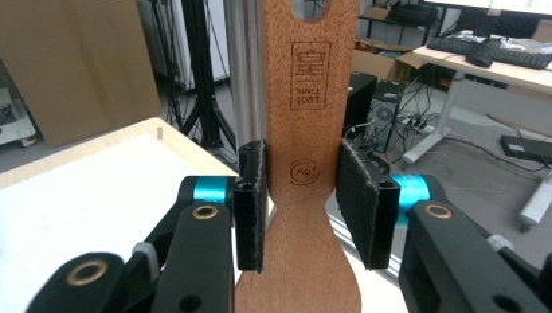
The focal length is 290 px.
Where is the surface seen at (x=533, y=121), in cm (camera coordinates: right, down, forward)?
(127.5, -17.3, 144.9)

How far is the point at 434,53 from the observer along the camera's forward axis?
1.30 meters

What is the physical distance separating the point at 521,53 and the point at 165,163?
1.47 meters

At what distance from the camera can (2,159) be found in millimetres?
1719

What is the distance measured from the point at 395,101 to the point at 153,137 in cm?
132.8

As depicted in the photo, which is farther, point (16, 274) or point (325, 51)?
point (16, 274)

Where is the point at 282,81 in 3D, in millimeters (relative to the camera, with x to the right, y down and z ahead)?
(2, -22, 85)

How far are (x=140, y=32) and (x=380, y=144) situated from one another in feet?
5.39

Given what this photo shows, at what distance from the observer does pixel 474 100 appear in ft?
5.22

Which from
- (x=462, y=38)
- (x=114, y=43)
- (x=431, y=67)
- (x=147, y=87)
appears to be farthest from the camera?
(x=431, y=67)

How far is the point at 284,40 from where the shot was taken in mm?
80

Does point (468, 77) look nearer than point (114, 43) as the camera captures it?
Yes

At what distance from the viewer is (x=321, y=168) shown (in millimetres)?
97

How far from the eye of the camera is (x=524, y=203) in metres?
1.45

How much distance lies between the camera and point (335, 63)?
84mm

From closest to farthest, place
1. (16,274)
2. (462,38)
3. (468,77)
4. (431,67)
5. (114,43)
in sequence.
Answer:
(16,274) → (462,38) → (468,77) → (114,43) → (431,67)

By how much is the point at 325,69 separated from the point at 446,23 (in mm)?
3197

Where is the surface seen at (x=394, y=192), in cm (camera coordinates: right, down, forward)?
(2.8, 0.9, 7.0)

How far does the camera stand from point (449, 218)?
2.51 inches

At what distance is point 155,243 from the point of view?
2.66 inches

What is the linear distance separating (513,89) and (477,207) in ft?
2.04

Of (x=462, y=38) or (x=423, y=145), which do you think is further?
(x=423, y=145)

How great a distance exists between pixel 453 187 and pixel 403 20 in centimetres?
175.8
